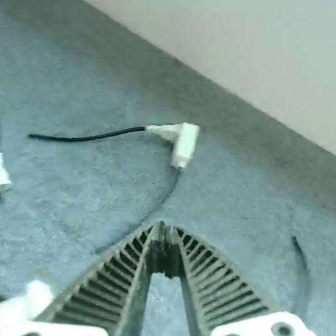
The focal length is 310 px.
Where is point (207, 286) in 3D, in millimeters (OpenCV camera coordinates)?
(11, 33, 87)

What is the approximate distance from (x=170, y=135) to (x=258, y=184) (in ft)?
0.393

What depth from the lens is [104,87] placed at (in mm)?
392

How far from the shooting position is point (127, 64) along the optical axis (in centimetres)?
42.1

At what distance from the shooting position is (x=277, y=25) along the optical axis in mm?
368

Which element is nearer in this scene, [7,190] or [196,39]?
[7,190]

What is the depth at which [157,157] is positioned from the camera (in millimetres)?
357

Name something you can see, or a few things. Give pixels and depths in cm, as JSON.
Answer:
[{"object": "socket", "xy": [180, 139], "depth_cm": 33.2}]

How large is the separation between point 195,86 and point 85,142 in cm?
17.1

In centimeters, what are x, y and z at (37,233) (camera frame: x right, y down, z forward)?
(-11.5, 5.8, 29.0)

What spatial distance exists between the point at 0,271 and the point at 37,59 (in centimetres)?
24.8

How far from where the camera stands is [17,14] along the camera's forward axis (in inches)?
16.63

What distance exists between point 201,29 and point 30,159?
0.893 ft

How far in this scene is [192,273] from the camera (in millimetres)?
92

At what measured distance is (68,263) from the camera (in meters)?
0.282

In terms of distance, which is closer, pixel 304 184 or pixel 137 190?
pixel 137 190

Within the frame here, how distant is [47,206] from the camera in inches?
11.96

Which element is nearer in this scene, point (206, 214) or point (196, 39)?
point (206, 214)
